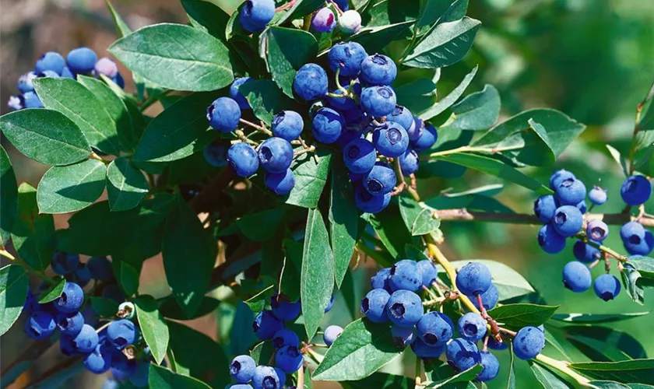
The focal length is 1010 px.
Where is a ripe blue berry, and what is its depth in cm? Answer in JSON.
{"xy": [404, 308], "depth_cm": 41.1}
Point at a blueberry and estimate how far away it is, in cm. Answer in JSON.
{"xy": [346, 57], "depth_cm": 39.5}
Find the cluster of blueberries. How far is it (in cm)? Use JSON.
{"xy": [332, 124], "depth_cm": 39.6}
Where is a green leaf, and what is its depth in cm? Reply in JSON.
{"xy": [342, 219], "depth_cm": 41.3}
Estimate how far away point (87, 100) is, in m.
0.44
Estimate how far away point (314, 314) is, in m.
0.40
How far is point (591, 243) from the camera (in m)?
0.48
